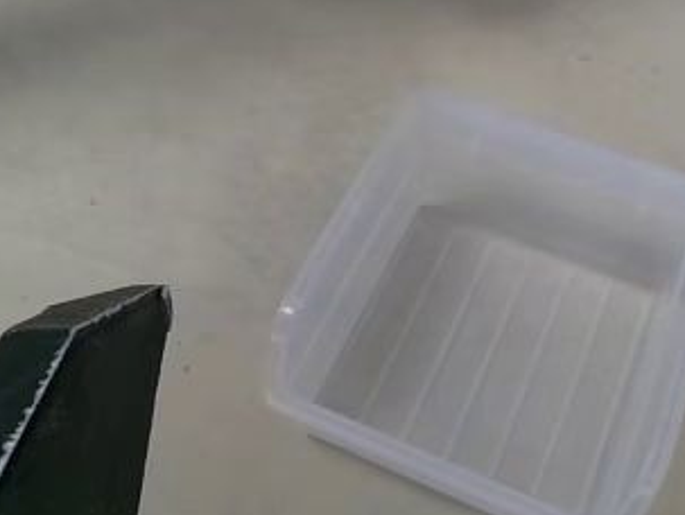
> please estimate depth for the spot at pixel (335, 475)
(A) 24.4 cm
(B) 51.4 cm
(A)
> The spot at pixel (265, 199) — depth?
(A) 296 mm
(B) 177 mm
(A)
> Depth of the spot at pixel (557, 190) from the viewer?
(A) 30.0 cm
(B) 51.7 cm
(A)
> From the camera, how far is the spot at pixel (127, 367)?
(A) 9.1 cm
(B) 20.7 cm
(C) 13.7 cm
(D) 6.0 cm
(A)
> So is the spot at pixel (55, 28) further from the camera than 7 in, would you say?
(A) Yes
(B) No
(A)
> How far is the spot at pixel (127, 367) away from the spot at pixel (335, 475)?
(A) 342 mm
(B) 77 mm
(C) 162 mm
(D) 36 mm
(C)
